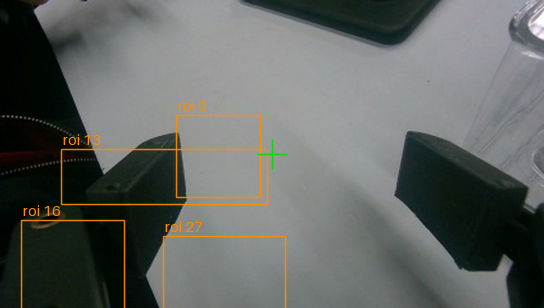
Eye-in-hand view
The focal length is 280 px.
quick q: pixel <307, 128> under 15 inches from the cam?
Yes
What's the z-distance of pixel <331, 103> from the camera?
6.6 inches
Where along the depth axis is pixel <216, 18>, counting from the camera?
10.1 inches
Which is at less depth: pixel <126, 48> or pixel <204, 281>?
Pixel <204, 281>
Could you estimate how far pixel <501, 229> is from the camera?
2.7 inches
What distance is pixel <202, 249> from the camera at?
5.9 inches
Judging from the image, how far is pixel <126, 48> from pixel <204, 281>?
9.9 inches
